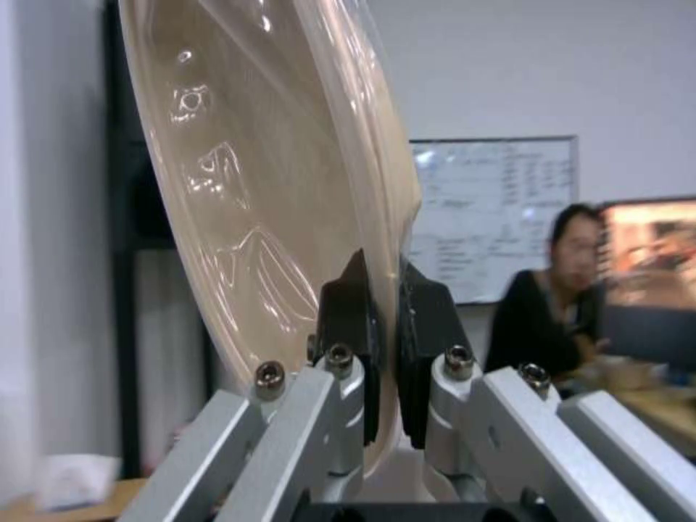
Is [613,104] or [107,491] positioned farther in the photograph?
[613,104]

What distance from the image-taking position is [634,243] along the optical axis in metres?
1.062

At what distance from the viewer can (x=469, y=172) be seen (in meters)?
2.500

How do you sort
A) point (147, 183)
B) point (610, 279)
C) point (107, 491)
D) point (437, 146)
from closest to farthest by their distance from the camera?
point (107, 491), point (147, 183), point (610, 279), point (437, 146)

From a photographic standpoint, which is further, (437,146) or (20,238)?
(437,146)

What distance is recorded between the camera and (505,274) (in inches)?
99.97

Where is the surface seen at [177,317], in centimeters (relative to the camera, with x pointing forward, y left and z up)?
(105.6, 52.6, -12.1)

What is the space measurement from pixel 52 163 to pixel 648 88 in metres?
3.476

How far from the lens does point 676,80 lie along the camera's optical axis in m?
2.590

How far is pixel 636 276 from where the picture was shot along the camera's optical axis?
1062 millimetres

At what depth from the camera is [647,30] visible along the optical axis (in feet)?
8.465

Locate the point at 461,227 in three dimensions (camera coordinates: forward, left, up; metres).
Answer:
(2.500, -0.783, 0.194)

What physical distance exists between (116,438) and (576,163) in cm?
291.3

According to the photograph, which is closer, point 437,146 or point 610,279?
point 610,279

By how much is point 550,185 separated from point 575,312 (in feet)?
4.464

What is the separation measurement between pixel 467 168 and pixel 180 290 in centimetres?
204.3

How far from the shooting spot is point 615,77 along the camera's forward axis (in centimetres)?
258.2

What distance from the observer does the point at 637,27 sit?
257.8 cm

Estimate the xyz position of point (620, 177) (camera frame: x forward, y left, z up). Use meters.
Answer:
(2.599, -2.005, 0.485)

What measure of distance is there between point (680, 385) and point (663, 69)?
7.616 feet

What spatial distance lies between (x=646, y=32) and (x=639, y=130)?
1.769 feet

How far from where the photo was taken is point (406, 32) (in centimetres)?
254.4

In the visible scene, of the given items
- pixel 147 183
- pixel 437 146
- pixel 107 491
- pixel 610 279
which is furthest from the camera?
pixel 437 146
